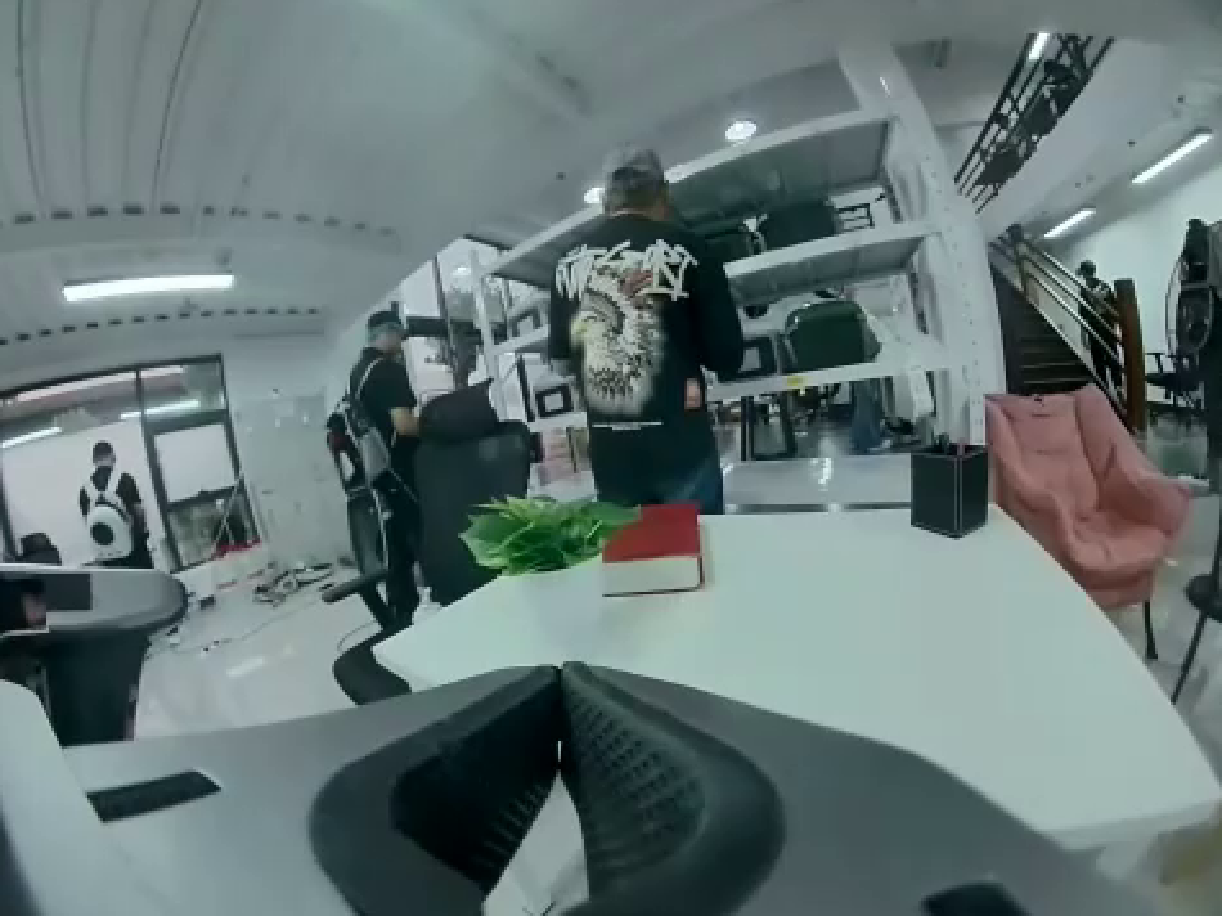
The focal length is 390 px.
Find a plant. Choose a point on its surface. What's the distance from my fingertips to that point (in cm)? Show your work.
Where the fingertips would meet: at (537, 653), depth: about 10.7 cm
Plant: at (518, 533), depth: about 42.2 cm
Ahead = object depth - fingertip depth = 42.2 - 10.7 = 31.5 cm
Right of the fingertips: about -4.1 cm
Down from the fingertips: about 1.6 cm
Straight-line distance = sqrt(ahead^2 + right^2 + down^2) = sqrt(31.5^2 + (-4.1)^2 + 1.6^2) = 31.8 cm
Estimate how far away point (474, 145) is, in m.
2.040
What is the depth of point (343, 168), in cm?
190.4
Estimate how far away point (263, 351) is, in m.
3.658
